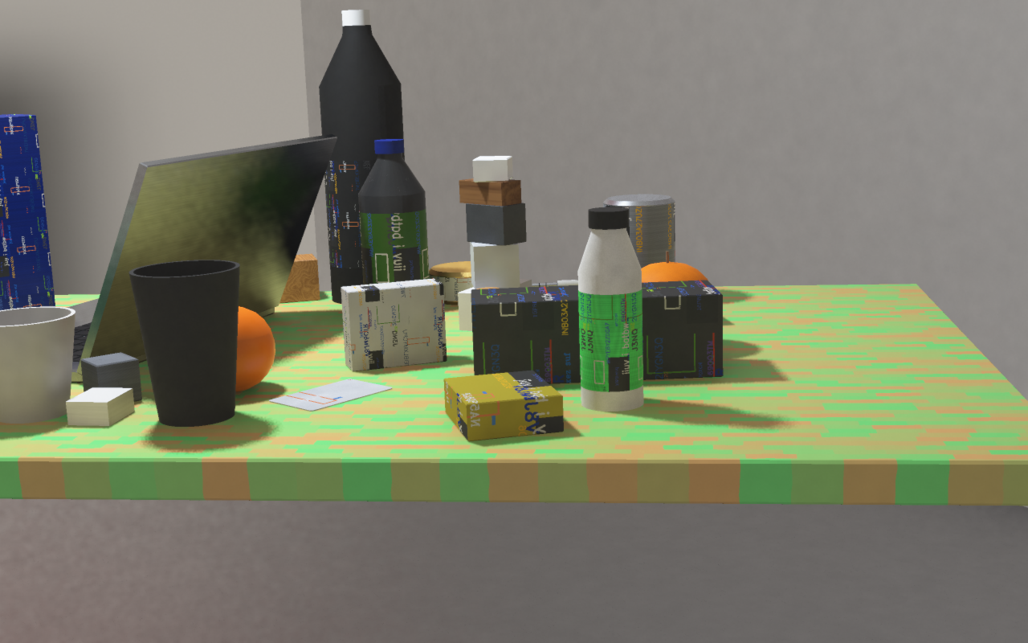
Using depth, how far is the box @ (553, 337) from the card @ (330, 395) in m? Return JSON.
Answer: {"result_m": 0.18}
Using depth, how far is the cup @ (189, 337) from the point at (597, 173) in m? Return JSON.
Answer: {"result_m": 3.61}
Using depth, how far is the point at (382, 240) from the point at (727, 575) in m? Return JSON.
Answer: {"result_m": 1.82}
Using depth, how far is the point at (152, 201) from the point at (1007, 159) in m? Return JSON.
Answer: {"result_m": 2.60}
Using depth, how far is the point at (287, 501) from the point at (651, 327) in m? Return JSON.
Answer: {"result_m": 2.62}
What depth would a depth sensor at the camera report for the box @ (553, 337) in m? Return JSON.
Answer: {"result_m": 1.10}
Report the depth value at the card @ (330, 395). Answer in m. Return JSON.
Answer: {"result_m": 1.09}
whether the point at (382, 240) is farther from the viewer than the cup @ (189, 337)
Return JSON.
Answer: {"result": true}
